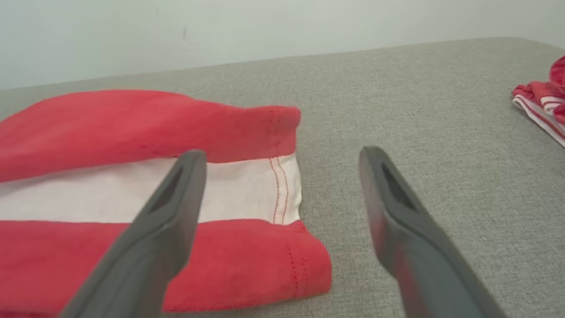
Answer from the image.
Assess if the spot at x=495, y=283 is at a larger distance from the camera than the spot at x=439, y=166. No.
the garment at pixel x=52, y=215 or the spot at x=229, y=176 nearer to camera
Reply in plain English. Looks like the garment at pixel x=52, y=215.
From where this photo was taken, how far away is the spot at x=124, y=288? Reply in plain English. 7 centimeters, roughly.
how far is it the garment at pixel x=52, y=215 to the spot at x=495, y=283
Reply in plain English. It's about 22 centimeters.
